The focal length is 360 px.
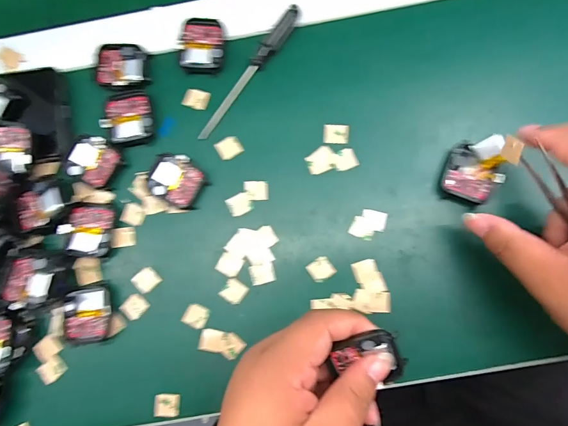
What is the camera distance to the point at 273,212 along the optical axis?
28.7cm

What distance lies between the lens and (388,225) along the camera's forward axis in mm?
279

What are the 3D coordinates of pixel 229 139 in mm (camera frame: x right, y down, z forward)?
(-45, -61, 297)

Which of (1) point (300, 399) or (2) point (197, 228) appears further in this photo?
(2) point (197, 228)

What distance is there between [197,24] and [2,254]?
236 mm

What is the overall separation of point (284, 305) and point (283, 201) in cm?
8.2

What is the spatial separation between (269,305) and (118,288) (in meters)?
0.121

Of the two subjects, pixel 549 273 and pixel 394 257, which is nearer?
pixel 549 273

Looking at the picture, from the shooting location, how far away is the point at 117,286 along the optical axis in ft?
0.937

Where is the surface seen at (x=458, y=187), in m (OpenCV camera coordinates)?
(0.133, -0.019, 0.273)

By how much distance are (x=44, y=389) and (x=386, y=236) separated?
29.3 cm

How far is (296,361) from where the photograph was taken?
188 millimetres

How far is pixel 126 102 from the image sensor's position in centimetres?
30.0

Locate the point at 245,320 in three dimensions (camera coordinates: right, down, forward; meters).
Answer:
(-0.030, 0.084, 0.278)

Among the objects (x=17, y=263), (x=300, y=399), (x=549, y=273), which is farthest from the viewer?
(x=17, y=263)

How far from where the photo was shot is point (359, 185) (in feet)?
0.941

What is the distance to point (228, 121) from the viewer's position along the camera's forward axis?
298 millimetres

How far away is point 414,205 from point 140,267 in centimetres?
22.4

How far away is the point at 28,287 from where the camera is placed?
26.2cm

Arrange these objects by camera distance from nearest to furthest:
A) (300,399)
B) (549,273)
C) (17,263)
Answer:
(300,399) → (549,273) → (17,263)

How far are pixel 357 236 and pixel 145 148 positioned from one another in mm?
188

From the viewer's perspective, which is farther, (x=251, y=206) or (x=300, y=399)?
(x=251, y=206)

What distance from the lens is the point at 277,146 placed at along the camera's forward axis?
0.293 meters
